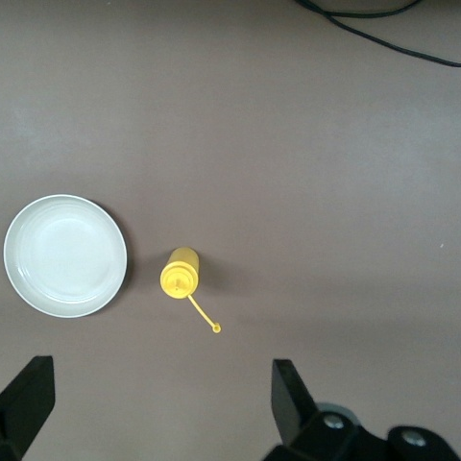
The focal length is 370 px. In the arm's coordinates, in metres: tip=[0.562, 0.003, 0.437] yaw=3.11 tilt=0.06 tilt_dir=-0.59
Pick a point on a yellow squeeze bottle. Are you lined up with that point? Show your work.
Yellow squeeze bottle: pixel (181, 273)
Going straight down, the gripper lands at: (194, 245)
Error right in the image: about -0.012 m
Error up in the image: about -0.014 m
Image right, in the arm's axes = (cos(yaw), sin(yaw)) = (cos(3.11), sin(3.11)) = (-1.000, 0.032)
Image up, in the arm's axes = (-sin(yaw), cos(yaw)) = (-0.032, -1.000)
Move = error right * image right + error up * image up = -0.012 * (-1.000, 0.032) + (-0.014) * (-0.032, -1.000) = (0.012, 0.014) m
Target = tip + move = (0.562, 0.003) + (0.012, 0.014) = (0.574, 0.017) m
Length of the move = sqrt(0.012^2 + 0.014^2) = 0.018 m
Lined up (within 0.02 m)? 0.018 < 0.02, so yes
